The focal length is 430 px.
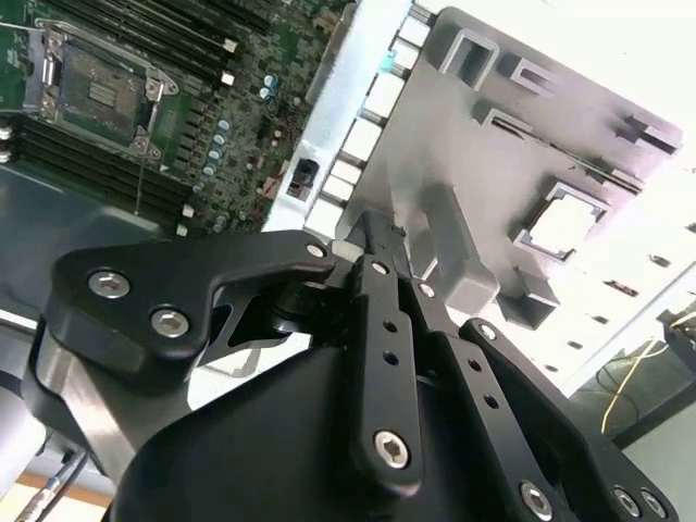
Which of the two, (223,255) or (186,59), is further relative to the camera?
(186,59)

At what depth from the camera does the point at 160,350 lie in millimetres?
68

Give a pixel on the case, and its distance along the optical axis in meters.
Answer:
(92, 92), 0.320 meters

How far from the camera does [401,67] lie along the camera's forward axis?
323 mm

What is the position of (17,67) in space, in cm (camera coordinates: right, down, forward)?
(-24.3, -14.0, 31.5)

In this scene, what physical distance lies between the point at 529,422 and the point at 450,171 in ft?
0.923

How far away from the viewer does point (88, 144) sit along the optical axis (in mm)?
341

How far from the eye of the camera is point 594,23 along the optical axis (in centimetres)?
30.3

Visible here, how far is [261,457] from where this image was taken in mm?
63

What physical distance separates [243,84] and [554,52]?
22.9 cm

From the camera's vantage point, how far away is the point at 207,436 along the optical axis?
2.43 inches

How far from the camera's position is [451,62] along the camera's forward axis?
30.7cm

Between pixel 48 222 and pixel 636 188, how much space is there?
45.5cm

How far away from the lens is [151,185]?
35.9 cm

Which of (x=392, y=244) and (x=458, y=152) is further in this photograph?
(x=458, y=152)

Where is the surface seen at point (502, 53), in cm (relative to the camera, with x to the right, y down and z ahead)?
(11.3, -14.7, 30.8)

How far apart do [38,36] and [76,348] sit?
324 millimetres

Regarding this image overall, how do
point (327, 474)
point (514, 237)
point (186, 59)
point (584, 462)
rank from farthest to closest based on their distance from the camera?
point (514, 237) > point (186, 59) > point (584, 462) > point (327, 474)
